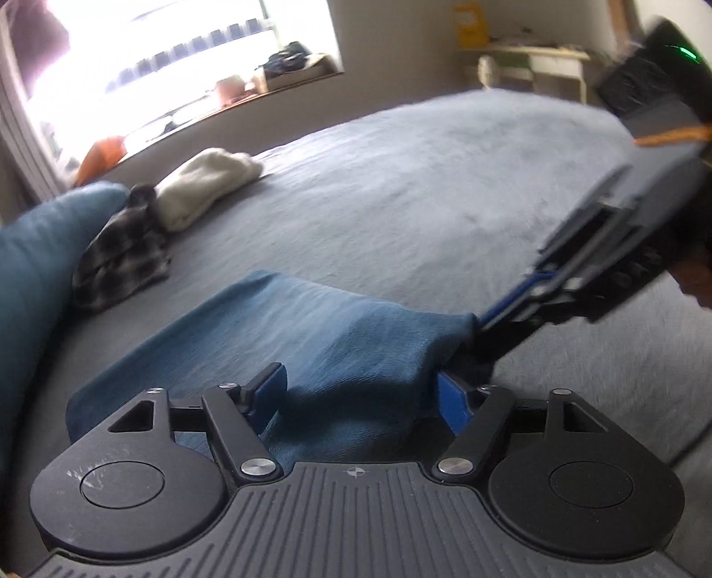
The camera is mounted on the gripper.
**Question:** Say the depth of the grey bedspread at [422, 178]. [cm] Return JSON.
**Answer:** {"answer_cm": 43.5}

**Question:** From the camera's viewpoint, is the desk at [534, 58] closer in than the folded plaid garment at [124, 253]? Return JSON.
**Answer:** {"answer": false}

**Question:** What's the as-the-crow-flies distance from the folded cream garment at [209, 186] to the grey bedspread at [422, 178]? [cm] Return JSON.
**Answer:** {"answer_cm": 38.9}

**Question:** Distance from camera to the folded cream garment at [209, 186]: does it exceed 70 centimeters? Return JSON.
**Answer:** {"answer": false}

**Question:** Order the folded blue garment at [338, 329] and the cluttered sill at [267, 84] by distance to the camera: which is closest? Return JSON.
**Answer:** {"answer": "folded blue garment"}

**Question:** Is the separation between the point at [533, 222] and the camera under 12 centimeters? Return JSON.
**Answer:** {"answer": false}

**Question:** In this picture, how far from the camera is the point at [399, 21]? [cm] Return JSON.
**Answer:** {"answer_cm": 130.2}

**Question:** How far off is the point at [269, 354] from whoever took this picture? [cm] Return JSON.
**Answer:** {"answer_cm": 19.5}

